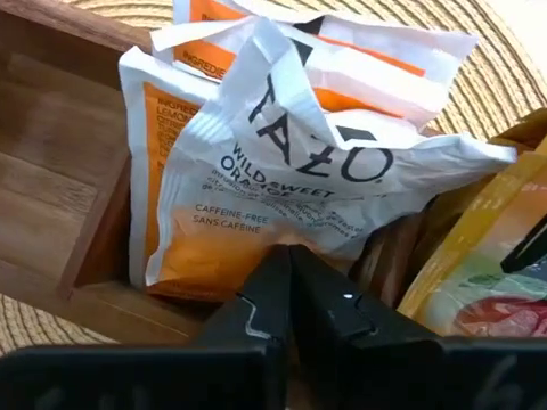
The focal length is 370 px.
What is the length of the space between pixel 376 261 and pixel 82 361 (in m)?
0.09

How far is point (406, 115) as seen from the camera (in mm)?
97

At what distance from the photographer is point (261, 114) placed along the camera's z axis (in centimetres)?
8.2

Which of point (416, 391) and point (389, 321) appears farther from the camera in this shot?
point (389, 321)

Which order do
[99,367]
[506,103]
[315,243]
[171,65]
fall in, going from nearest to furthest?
[99,367], [171,65], [315,243], [506,103]

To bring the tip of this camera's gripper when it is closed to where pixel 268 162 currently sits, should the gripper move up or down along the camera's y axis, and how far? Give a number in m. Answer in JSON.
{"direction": "up", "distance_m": 0.028}

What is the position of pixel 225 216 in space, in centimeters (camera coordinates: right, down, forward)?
(-1.3, 0.3, 9.9)

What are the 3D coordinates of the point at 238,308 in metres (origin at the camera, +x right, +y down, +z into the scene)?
(-0.006, 0.019, 0.068)

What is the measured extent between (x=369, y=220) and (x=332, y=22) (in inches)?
2.02

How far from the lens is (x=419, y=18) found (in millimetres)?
162

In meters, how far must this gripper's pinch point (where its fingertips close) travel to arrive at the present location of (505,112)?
0.12

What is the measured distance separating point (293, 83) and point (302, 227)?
0.131 ft

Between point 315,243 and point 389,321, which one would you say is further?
point 315,243

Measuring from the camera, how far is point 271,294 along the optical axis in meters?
0.07

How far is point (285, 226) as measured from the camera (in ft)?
0.33

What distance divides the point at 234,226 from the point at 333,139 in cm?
3.6

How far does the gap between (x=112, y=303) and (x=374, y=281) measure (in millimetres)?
74

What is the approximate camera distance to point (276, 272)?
86 millimetres

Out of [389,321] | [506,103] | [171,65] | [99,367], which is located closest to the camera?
[99,367]

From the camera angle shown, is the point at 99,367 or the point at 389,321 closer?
the point at 99,367

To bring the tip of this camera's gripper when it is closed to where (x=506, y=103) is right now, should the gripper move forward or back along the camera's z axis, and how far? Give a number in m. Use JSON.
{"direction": "forward", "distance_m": 0.050}

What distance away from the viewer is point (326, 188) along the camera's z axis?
0.09 meters

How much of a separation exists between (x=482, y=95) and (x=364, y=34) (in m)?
0.09

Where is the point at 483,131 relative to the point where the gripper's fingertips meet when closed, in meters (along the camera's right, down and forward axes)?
(0.081, -0.049, 0.048)

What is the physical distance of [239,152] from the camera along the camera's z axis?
8.7 centimetres

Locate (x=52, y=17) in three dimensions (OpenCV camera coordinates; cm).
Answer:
(-6.4, -5.4, 10.4)

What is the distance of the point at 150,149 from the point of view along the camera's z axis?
3.60 inches
